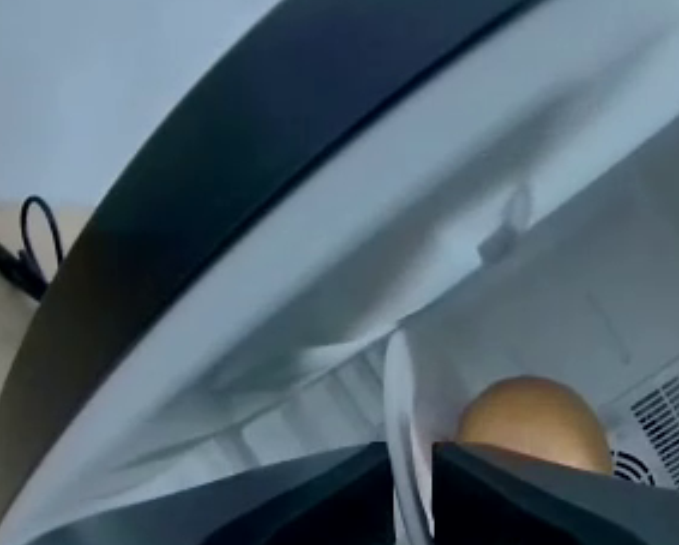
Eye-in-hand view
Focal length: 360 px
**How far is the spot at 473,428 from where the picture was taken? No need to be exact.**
11 cm

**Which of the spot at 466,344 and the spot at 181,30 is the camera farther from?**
the spot at 181,30

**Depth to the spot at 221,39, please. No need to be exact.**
31 cm

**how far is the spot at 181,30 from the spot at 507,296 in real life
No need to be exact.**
34 cm

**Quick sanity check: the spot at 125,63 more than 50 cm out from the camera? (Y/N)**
N

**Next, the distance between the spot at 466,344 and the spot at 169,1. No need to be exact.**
34 cm

